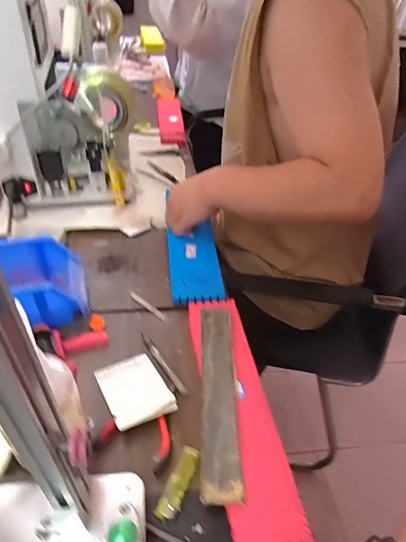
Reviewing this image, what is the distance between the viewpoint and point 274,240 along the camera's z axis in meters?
0.777

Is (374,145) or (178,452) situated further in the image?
(374,145)

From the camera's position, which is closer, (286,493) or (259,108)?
(286,493)

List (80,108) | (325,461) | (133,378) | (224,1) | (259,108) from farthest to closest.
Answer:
(224,1) > (325,461) > (80,108) > (259,108) > (133,378)

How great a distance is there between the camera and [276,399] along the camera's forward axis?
1379 millimetres

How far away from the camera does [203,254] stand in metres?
0.702

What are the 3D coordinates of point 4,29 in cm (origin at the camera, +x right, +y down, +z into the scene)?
(-29.1, -34.6, 65.7)

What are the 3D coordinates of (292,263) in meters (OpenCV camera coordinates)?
(0.170, -0.008, 0.769)

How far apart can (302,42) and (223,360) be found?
40.7 centimetres

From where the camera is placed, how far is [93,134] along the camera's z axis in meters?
0.851

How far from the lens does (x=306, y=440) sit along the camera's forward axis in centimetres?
134.3

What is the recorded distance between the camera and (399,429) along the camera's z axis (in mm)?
1486

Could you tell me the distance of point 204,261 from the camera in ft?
2.259

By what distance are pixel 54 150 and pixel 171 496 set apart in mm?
648

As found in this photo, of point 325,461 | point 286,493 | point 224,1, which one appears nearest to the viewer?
point 286,493

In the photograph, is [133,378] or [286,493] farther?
[133,378]

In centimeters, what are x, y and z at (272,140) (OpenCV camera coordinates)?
(11.3, -20.4, 69.3)

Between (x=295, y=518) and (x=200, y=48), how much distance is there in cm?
127.1

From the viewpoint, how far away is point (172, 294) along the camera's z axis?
2.059ft

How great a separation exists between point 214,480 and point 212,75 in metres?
1.391

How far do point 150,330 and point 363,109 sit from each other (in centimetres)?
40.7

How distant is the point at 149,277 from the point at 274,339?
0.364 metres

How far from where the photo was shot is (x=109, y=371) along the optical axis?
50.4 cm
